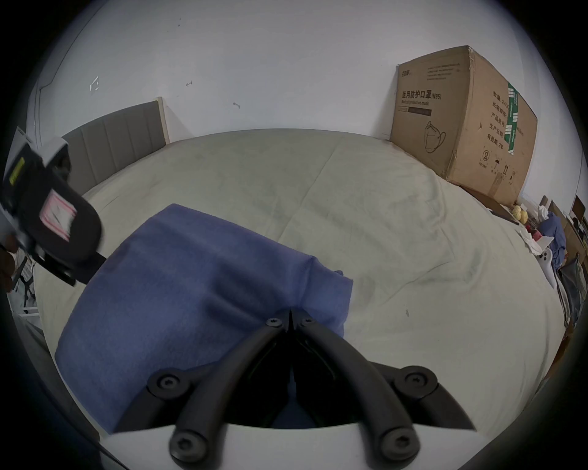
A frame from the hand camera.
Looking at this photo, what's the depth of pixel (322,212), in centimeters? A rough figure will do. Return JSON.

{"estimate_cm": 22}

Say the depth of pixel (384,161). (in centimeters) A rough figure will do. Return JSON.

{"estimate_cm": 44}

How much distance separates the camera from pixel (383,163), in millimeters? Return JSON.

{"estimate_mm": 413}

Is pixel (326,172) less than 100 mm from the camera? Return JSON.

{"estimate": false}

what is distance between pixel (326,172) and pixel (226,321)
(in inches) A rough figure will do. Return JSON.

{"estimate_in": 12}

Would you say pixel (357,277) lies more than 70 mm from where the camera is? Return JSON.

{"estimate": true}

